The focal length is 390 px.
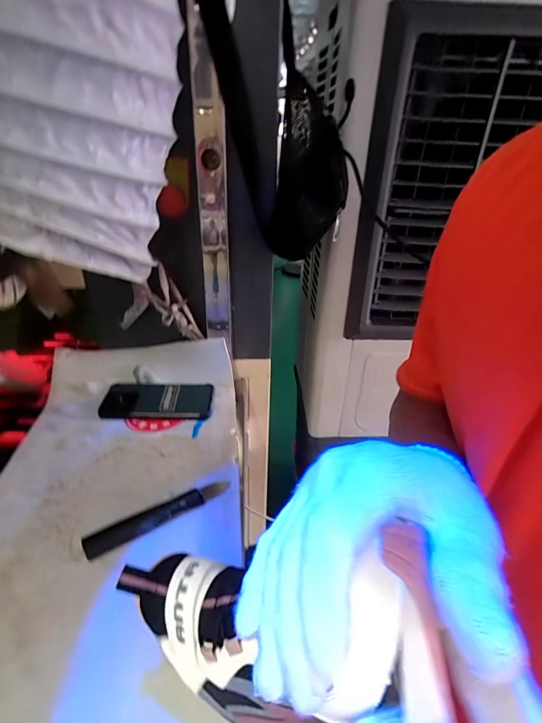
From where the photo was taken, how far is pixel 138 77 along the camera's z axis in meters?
0.339

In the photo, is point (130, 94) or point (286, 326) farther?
point (286, 326)

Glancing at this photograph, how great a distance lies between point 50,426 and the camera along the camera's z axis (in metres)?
0.566

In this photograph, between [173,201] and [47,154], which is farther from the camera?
[173,201]

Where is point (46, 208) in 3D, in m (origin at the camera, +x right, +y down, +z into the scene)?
(-0.208, -0.142, 0.360)

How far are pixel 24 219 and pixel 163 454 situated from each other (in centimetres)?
32.0

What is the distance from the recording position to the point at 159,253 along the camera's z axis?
25.20 inches

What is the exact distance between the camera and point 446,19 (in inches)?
20.30

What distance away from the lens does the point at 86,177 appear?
362mm

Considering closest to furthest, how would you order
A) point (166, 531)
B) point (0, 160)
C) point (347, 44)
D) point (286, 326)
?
1. point (0, 160)
2. point (166, 531)
3. point (347, 44)
4. point (286, 326)

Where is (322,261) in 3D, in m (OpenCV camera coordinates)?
(0.102, -0.197, 0.769)

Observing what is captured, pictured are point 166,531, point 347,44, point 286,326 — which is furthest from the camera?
point 286,326

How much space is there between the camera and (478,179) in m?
0.251

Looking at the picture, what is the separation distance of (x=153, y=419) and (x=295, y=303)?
651 millimetres

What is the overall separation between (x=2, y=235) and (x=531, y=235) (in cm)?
41.7

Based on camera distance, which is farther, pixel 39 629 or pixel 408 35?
pixel 408 35

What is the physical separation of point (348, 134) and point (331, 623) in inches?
27.36

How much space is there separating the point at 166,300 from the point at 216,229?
1.037m

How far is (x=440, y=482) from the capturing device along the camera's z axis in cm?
19.2

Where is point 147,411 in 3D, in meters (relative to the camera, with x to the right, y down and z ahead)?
(-0.191, 0.077, 0.602)

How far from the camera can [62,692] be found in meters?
0.304

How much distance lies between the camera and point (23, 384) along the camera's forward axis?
27.66 inches

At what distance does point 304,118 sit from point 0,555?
693 mm
